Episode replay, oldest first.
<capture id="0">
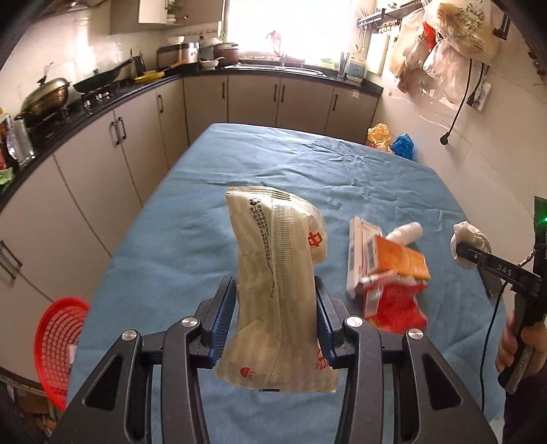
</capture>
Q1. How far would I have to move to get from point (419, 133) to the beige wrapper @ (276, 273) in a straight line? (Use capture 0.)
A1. 106.5 cm

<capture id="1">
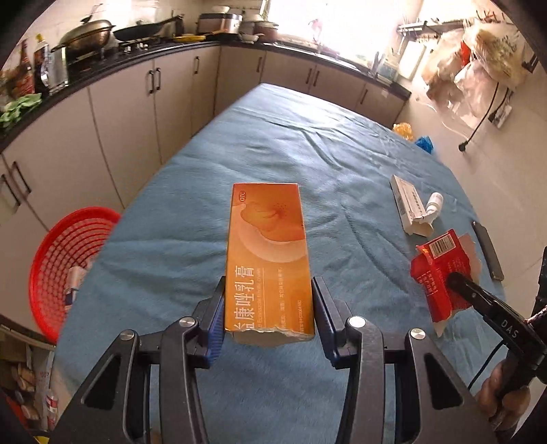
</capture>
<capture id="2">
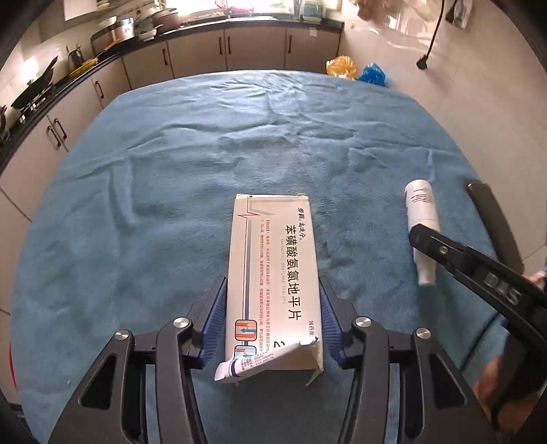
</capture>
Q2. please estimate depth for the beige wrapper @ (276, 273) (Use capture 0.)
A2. 9.9 cm

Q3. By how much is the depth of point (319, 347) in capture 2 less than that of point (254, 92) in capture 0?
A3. 116.6 cm

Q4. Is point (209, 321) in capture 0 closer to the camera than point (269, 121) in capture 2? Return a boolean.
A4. True

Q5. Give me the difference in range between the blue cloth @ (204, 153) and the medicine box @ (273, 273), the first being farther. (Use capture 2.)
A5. 8.3 cm

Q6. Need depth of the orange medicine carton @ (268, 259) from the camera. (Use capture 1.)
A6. 10.6 cm

